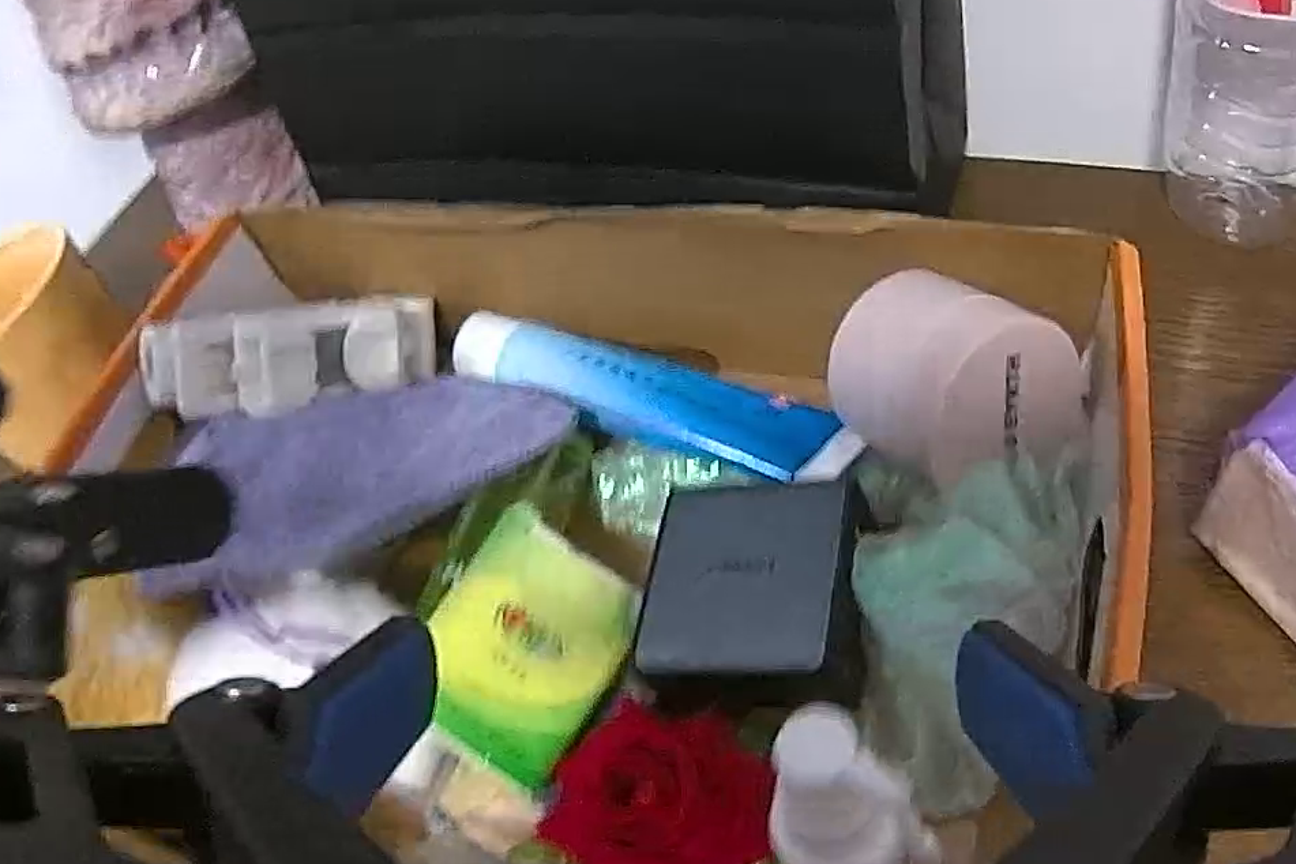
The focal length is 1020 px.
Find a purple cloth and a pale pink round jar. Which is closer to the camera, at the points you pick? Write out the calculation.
Purple cloth: at (387, 470), depth ≈ 28.5 cm
Pale pink round jar: at (953, 375), depth ≈ 25.2 cm
Comparison: 25.2 < 28.5
Closer to the camera: pale pink round jar
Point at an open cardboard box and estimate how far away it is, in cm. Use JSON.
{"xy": [1126, 355], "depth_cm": 23.6}
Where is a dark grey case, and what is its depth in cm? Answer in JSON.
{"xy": [748, 579], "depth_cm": 25.1}
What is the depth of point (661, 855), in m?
0.219
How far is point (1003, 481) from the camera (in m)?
0.247
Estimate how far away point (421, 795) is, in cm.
25.4
